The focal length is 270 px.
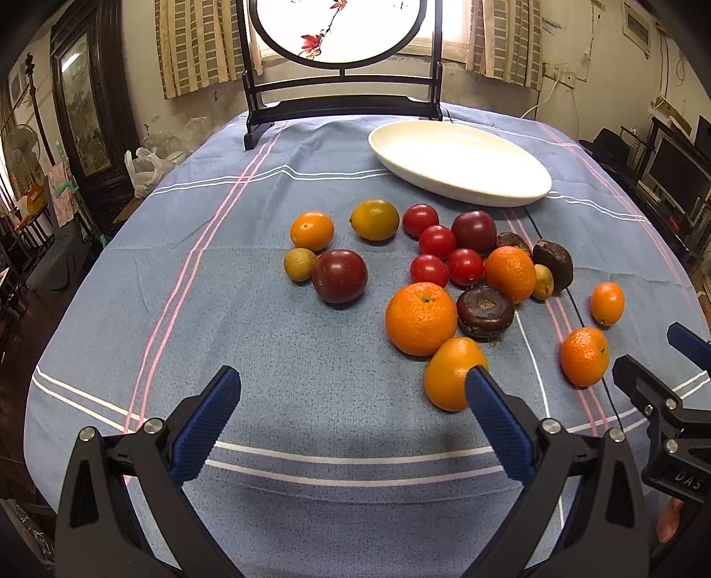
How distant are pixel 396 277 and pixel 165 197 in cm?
34.3

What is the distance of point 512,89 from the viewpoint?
0.797 meters

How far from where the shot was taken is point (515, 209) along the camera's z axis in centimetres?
27.2

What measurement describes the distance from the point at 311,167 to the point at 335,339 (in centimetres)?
25.7

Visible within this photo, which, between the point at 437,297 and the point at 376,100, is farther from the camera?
the point at 376,100

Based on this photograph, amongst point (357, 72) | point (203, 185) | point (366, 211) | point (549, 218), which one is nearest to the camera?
point (366, 211)

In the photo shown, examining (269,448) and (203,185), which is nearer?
(269,448)

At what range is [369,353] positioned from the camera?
17.3 cm

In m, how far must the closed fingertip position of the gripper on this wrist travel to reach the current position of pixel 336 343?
0.049

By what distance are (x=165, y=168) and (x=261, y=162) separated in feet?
2.927

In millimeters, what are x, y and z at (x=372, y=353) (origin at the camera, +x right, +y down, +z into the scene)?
(13, 39, 173)

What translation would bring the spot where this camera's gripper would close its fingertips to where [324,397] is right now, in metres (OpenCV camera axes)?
(-0.016, 0.028, 0.025)

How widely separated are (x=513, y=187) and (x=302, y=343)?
327mm

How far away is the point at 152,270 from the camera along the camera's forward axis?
8.94 inches

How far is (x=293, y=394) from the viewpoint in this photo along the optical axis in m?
0.156

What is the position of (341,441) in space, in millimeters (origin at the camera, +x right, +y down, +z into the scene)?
(-6, 84, 138)

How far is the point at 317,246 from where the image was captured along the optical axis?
0.223 meters

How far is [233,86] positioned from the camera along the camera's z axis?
895 mm

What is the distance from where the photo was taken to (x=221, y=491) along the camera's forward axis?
4.50 inches

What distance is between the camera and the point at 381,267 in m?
0.220

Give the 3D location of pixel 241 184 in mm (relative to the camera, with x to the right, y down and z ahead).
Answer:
(-144, -141, 317)

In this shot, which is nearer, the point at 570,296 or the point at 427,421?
the point at 427,421

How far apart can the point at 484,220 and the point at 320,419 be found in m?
0.198

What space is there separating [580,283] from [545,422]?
0.221 metres

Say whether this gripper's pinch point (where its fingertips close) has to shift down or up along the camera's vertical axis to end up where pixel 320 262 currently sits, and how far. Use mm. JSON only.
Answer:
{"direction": "up", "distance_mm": 55}

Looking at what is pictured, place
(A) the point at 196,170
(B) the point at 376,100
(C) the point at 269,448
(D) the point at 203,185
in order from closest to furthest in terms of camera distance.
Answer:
(C) the point at 269,448 < (D) the point at 203,185 < (A) the point at 196,170 < (B) the point at 376,100

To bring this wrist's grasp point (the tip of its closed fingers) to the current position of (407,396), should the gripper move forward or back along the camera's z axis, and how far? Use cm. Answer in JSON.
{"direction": "forward", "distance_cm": 2.3}
